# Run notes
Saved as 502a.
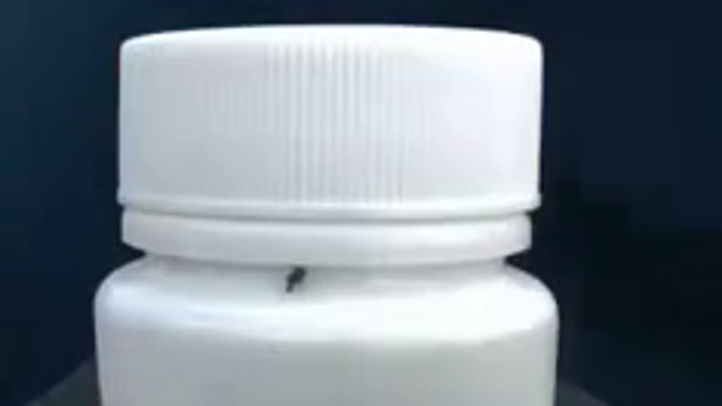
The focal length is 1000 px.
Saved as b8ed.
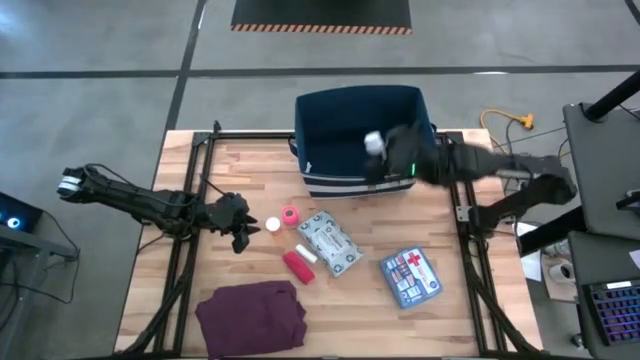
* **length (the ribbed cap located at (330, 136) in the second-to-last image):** 34 mm
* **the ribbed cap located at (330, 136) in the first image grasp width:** 14 mm
